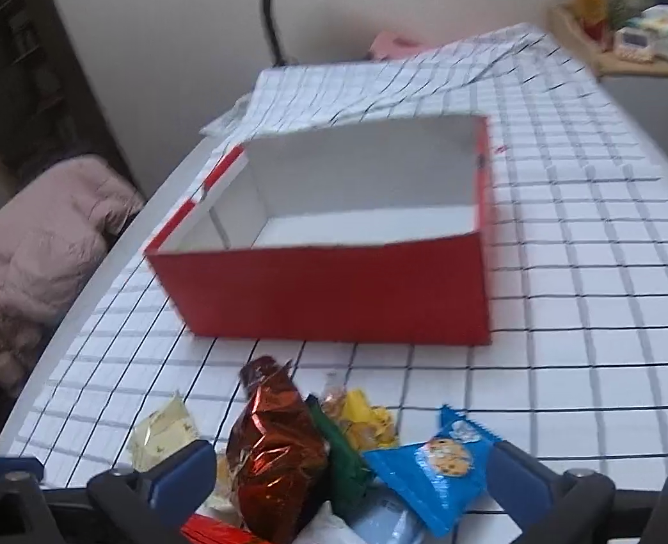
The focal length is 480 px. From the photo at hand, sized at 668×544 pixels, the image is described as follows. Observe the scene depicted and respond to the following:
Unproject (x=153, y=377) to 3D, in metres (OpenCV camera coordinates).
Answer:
(-0.175, 0.097, 0.429)

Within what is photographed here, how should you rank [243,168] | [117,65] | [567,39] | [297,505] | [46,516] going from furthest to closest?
[117,65], [567,39], [243,168], [297,505], [46,516]

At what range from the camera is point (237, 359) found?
1.370 feet

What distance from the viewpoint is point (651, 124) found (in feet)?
2.482

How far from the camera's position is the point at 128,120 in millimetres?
1318

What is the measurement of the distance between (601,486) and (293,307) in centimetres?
31.8

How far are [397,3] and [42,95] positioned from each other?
300.1 cm

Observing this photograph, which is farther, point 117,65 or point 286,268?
point 117,65

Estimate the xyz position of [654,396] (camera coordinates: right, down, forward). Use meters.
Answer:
(0.228, 0.081, 0.275)

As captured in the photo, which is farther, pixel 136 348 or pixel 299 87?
pixel 299 87

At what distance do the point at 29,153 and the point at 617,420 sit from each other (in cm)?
402.0

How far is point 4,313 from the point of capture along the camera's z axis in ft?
3.240

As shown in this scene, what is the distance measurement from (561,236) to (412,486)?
309mm

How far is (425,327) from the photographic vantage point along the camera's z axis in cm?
35.9

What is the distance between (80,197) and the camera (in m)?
1.130

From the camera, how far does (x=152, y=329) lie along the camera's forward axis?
48.8 centimetres

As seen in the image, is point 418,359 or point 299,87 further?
point 299,87

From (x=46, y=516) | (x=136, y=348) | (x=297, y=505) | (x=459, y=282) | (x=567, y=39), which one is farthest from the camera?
(x=567, y=39)

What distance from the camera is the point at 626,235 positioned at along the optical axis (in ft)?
1.348

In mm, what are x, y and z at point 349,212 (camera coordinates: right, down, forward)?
(18, -70, 559)

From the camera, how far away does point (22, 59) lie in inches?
101.50

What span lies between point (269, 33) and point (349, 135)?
2.045 feet

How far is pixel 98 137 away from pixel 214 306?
2868 mm
